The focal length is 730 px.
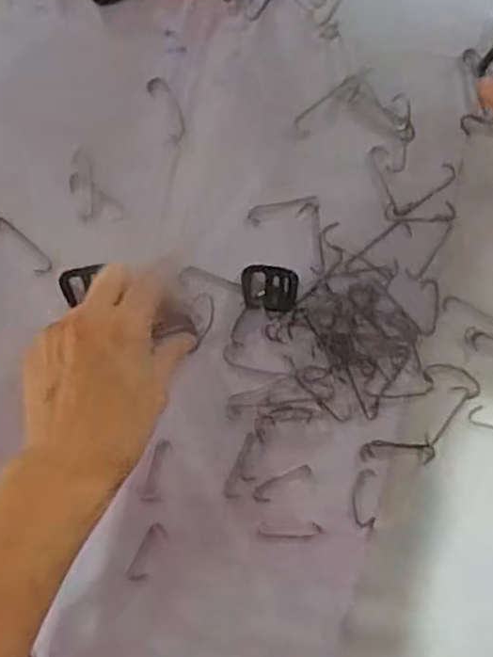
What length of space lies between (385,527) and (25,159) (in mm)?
311

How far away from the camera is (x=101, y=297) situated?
0.371 metres

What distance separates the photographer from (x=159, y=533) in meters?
0.450

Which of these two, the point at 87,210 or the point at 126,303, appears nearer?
the point at 126,303

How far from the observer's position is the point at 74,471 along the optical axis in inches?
13.07

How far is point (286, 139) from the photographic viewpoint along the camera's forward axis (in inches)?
16.59

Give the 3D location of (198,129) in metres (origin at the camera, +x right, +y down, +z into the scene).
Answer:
(-0.027, -0.113, 0.419)

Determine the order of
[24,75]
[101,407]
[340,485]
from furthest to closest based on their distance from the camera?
1. [340,485]
2. [24,75]
3. [101,407]

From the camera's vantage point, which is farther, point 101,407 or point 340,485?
point 340,485

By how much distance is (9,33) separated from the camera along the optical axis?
0.407m

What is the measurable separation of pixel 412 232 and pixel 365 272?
3.6 centimetres

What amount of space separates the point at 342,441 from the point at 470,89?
22.0 centimetres

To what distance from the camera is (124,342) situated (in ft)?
1.147

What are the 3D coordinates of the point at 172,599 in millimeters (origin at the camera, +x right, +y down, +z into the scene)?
(-46, 170, 455)

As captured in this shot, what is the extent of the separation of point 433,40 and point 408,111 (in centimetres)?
4.2

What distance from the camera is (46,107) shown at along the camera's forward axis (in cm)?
41.6

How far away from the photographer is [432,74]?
0.423 meters

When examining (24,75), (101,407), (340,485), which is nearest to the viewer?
(101,407)

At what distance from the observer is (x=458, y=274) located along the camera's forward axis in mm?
440

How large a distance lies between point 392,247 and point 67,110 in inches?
8.01

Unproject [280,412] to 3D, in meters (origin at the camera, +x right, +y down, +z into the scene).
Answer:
(0.021, 0.051, 0.444)

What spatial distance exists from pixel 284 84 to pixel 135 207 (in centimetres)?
11.0
